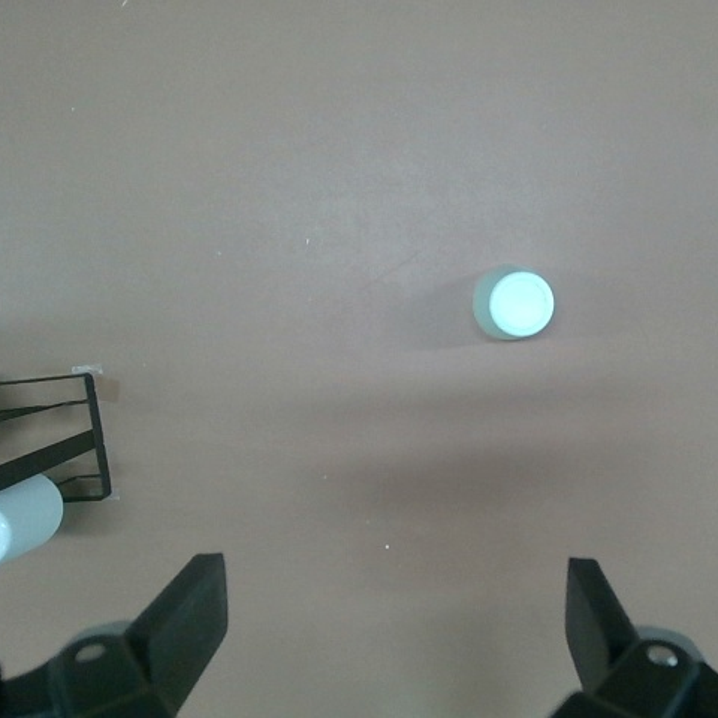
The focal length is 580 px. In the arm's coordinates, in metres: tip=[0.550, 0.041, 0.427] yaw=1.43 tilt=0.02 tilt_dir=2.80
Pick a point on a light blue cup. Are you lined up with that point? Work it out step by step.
Light blue cup: pixel (9, 524)
Going straight down, the gripper lands at: (424, 381)
Offset right in the picture: about -0.325 m
Offset up in the picture: about -0.090 m
Picture right, in the arm's axes = (cos(yaw), sin(yaw)) = (cos(1.43), sin(1.43)) = (0.140, 0.990)
Picture up, in the arm's axes = (-sin(yaw), cos(yaw)) = (-0.990, 0.140)
Move = offset right * picture right + offset up * picture up = -0.325 * (0.140, 0.990) + (-0.090) * (-0.990, 0.140) = (0.044, -0.334) m
Goal = tip + move = (0.550, 0.041) + (0.044, -0.334) = (0.594, -0.293) m
Length of the move = sqrt(0.044^2 + (-0.334)^2) = 0.337 m
Lined up (within 0.02 m)? 0.337 >= 0.02, so no
